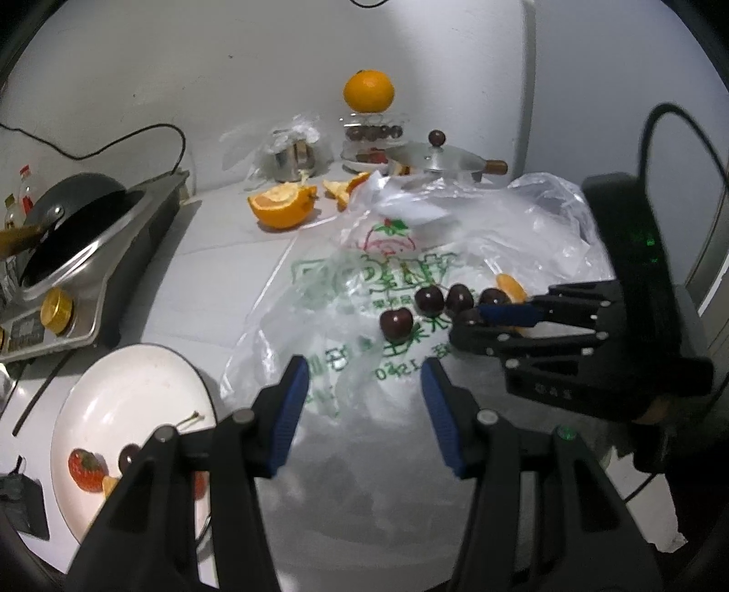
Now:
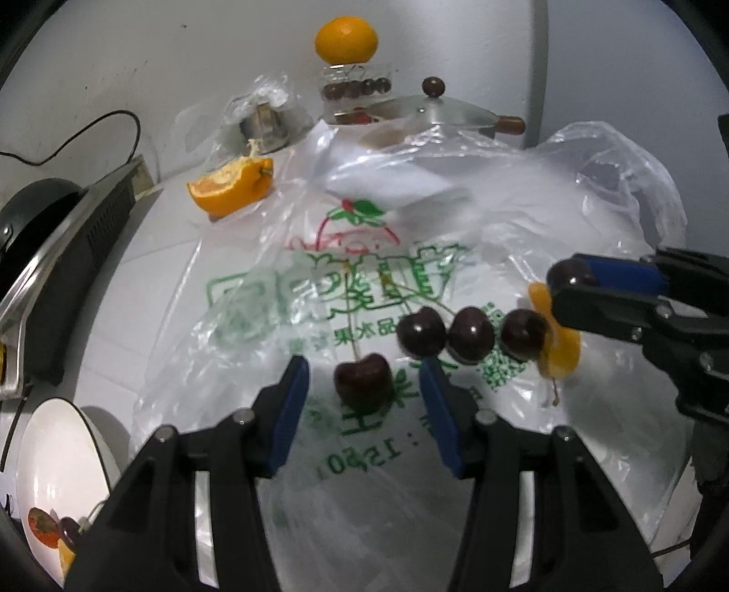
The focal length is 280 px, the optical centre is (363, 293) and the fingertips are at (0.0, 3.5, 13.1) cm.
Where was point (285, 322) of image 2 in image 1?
[342, 294]
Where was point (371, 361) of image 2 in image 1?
[402, 310]
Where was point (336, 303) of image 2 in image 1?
[372, 286]
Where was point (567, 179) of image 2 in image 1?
[524, 208]
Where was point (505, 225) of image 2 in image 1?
[482, 239]
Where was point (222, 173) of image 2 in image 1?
[270, 192]
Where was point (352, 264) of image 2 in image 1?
[382, 263]
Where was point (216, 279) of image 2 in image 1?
[299, 261]
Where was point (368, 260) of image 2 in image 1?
[392, 261]
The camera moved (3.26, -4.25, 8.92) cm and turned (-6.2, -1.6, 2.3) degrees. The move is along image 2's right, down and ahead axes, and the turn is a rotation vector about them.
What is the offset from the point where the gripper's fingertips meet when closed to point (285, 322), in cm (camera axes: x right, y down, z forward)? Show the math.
Match in image 1: (342, 294)
Lens distortion: small
Without the rotation = (342, 294) rotated by (6.2, 1.6, -2.3) degrees = (349, 264)
Shift in x = 349 - 285 = 64 px
Pixels from centre = 349 - 363 = -14 px
Depth = (focal length · move right - pixels from centre · move ahead) / shift = (280 · 3.26 - (-14) · 8.92) / 64 = (912.8 - (-124.88)) / 64 = 1037.68 / 64 = 16.2 cm
Right of the camera = (x - centre x) · depth / focal length = (285 - 363) · 16.2 / 280 = -4.5 cm
Down from the camera = (y - centre y) · depth / focal length = (322 - 293) · 16.2 / 280 = 1.7 cm
Offset = (right, down, depth) - fingertips = (-4.5, 1.7, 16.2) - (0.0, 3.5, 13.1) = (-4.5, -1.8, 3.1) cm
Would closing now pinch that exact spot? no
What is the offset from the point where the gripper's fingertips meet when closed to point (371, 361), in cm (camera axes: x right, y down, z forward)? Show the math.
Match in image 1: (402, 310)
Lens distortion: small
Without the rotation = (402, 310) rotated by (6.2, 1.6, -2.3) degrees = (410, 278)
Shift in y = 278 - 361 = -83 px
Pixels from centre = 278 - 293 = -15 px
Depth = (focal length · move down - pixels from centre · move ahead) / shift = (280 · (-4.25) - (-15) · 8.92) / (-83) = (-1190 - (-133.8)) / (-83) = -1056.2 / (-83) = 12.7 cm
Right of the camera = (x - centre x) · depth / focal length = (371 - 363) · 12.7 / 280 = 0.4 cm
Down from the camera = (y - centre y) · depth / focal length = (361 - 293) · 12.7 / 280 = 3.1 cm
Offset = (right, down, depth) - fingertips = (0.4, 3.1, 12.7) - (0.0, 3.5, 13.1) = (0.4, -0.4, -0.4) cm
Would closing now pinch that exact spot? yes
